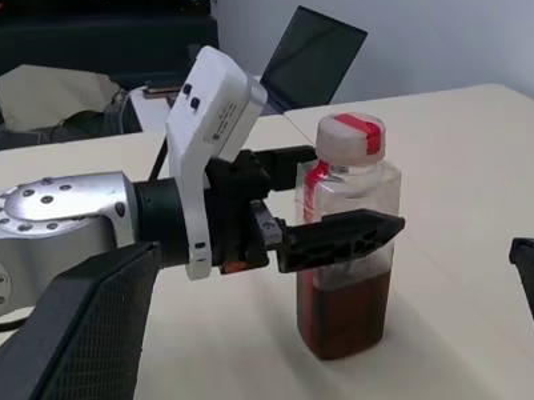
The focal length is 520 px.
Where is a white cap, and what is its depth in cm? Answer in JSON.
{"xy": [352, 138], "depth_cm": 25.9}
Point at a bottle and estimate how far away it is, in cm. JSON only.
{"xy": [340, 295], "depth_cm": 30.5}
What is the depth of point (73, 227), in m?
0.226
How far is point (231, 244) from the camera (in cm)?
26.1
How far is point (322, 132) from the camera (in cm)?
26.6
